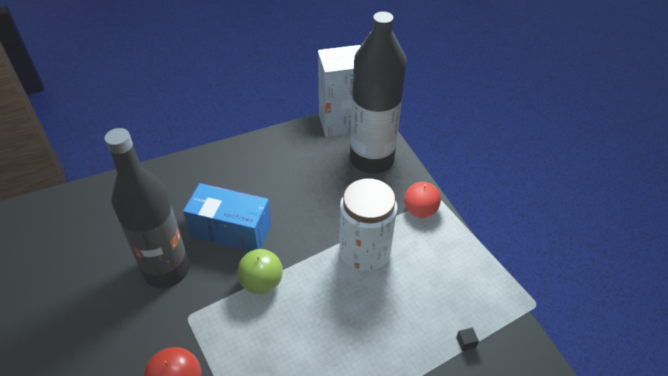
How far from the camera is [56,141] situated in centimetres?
227.8

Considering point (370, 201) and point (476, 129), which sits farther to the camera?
point (476, 129)

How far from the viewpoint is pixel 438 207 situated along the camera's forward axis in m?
1.020

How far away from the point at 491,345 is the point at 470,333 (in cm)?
4.3

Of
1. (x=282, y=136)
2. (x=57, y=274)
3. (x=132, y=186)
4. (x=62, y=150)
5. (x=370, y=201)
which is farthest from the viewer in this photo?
(x=62, y=150)

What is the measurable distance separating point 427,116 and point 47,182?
4.789ft

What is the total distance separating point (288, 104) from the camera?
2433mm

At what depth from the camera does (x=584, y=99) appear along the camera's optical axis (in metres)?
2.471

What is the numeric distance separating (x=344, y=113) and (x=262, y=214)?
298 millimetres

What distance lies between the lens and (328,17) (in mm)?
2872

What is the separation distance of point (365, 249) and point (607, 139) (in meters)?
1.761

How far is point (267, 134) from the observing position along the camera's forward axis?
3.883 ft

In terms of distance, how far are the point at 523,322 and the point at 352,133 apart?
0.439 m

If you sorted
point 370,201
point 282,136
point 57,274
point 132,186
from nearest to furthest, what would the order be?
point 132,186
point 370,201
point 57,274
point 282,136

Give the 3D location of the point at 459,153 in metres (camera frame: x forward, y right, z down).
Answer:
(2.252, 0.485, -0.134)

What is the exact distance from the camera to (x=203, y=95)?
2.467 metres

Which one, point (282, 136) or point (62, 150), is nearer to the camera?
point (282, 136)

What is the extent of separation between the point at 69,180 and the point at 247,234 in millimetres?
1453

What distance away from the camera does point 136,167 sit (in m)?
0.775

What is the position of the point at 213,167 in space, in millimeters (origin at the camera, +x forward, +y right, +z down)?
(1122, -232, -39)

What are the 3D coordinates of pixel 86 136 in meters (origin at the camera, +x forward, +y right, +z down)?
(2.296, -0.973, -0.201)

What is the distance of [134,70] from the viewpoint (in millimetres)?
2579

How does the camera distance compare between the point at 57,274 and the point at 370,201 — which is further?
the point at 57,274
